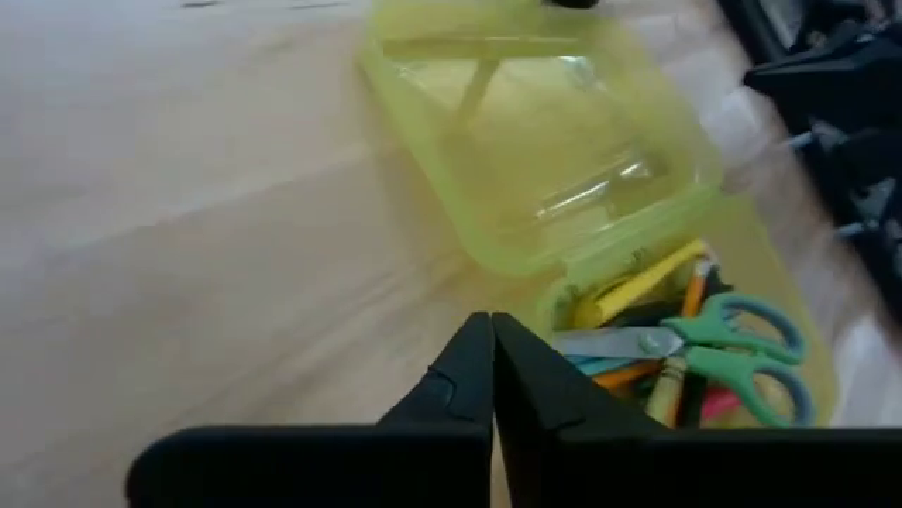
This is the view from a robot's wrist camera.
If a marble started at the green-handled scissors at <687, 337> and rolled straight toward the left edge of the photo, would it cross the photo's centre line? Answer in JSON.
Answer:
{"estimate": "yes"}
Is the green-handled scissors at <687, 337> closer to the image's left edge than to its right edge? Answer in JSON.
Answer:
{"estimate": "no"}
